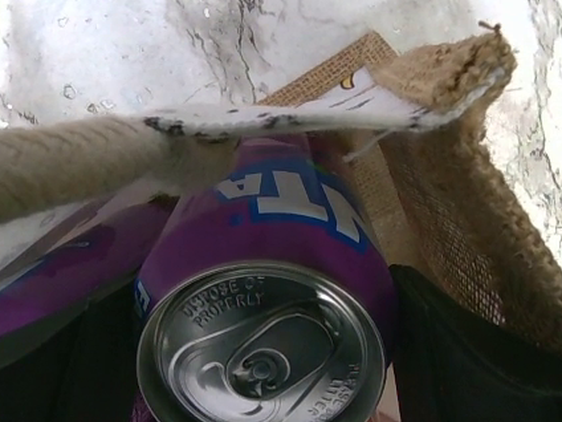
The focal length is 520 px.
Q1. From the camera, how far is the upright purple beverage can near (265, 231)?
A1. ~10.8 centimeters

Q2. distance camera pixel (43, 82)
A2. ~22.5 centimeters

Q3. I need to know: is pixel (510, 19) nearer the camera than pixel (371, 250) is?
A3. no

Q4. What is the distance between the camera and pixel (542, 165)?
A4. ~22.0 centimeters

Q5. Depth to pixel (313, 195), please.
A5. ~12.1 centimeters

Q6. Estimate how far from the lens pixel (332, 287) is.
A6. ~10.4 centimeters

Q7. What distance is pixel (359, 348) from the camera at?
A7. ~11.0 centimeters

